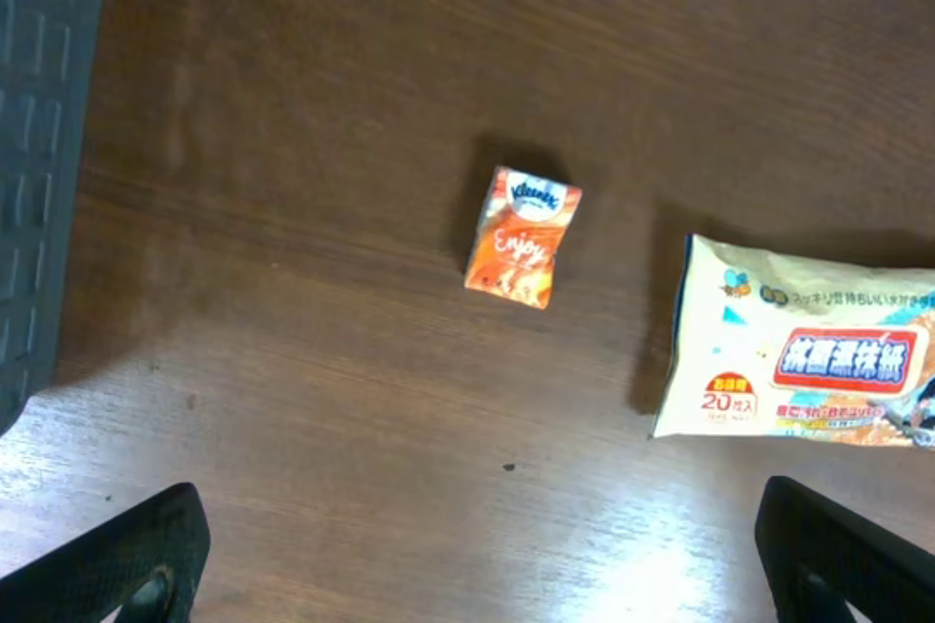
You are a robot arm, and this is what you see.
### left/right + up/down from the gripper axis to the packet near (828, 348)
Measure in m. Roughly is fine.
0.21 m to the right / 0.10 m down

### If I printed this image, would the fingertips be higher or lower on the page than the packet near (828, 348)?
lower

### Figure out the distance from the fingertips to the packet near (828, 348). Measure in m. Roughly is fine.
0.33 m

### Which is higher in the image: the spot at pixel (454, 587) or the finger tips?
the finger tips

